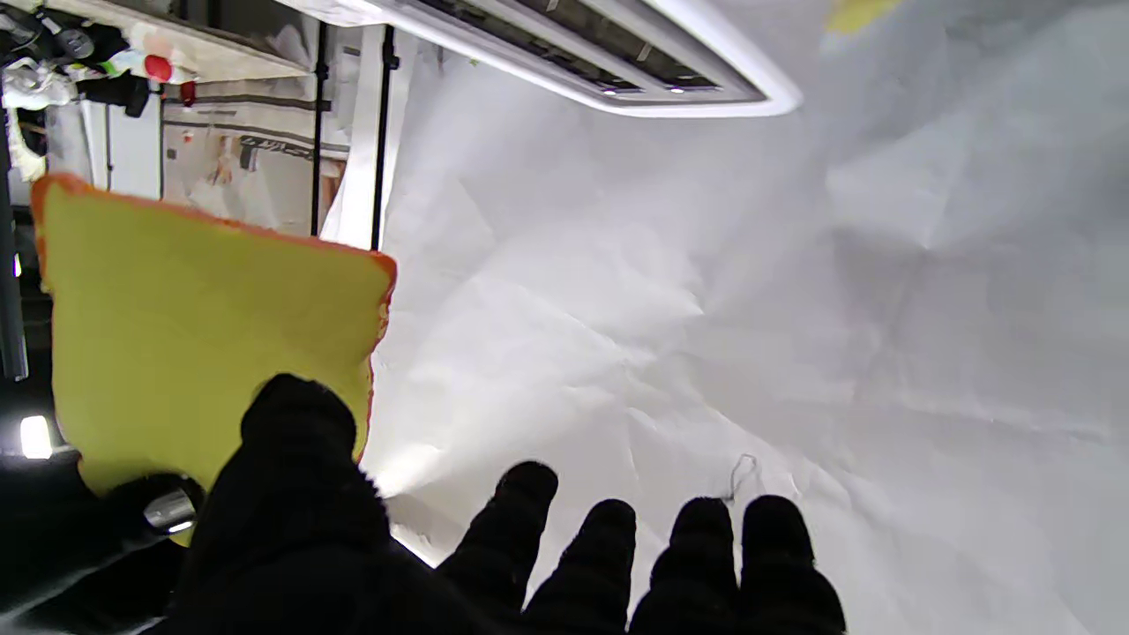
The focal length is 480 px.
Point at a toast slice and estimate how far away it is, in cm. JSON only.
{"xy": [195, 326], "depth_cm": 16.3}
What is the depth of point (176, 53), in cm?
147.4
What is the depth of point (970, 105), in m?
0.59
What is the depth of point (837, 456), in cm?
62.6
